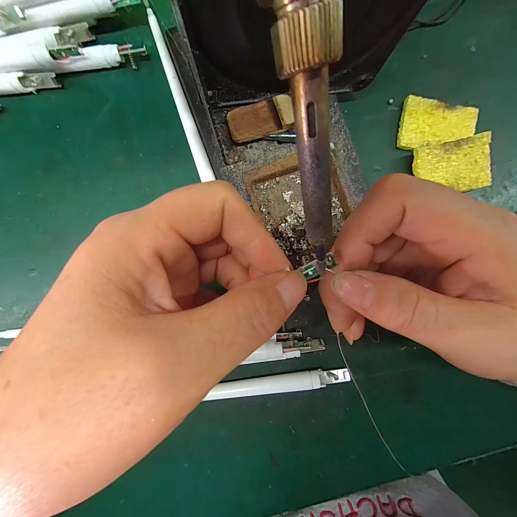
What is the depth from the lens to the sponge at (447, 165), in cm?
16.3
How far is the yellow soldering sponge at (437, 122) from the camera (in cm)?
16.9
